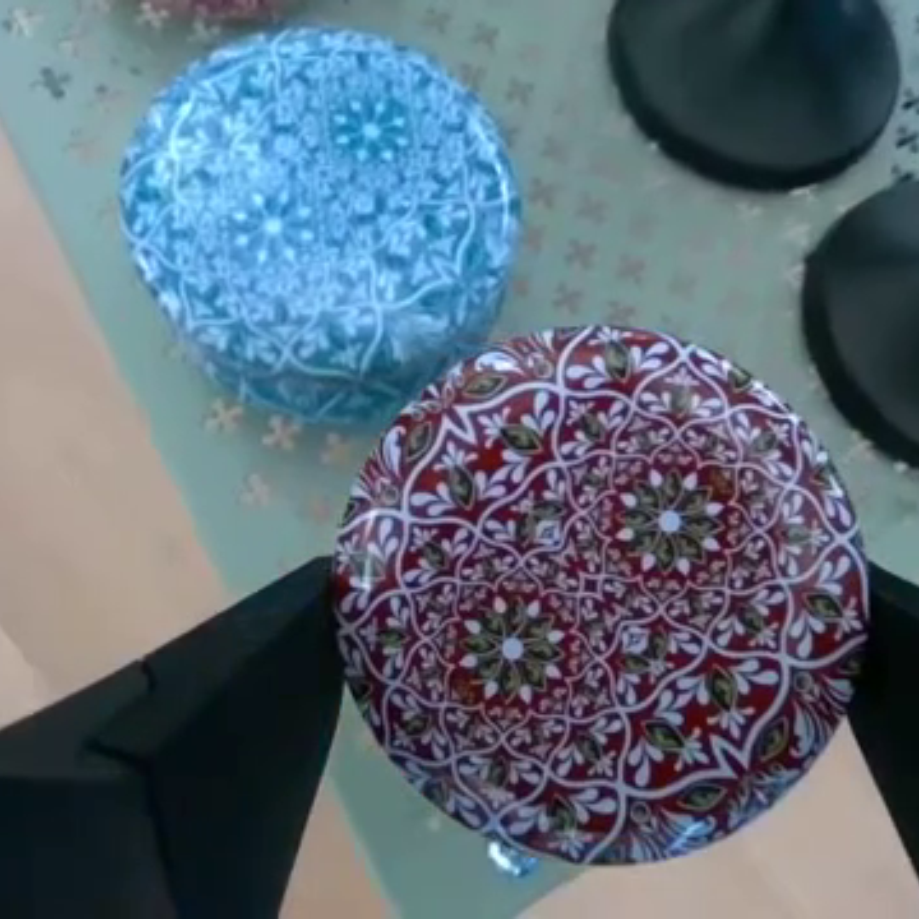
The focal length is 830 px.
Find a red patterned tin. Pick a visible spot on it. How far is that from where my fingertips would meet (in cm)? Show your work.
Where the fingertips would meet: at (600, 595), depth ≈ 10.9 cm
Red patterned tin: at (598, 585), depth ≈ 9.0 cm
Ahead = object depth − fingertip depth = 9.0 − 10.9 = -1.9 cm
Right of the fingertips ≈ -0.2 cm
Down from the fingertips ≈ -0.4 cm
Distance = √(ahead² + right² + down²) = √((-1.9)² + (-0.2)² + (-0.4)²) = 2.0 cm
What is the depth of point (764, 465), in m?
0.09
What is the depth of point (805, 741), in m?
0.09
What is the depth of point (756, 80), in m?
0.18
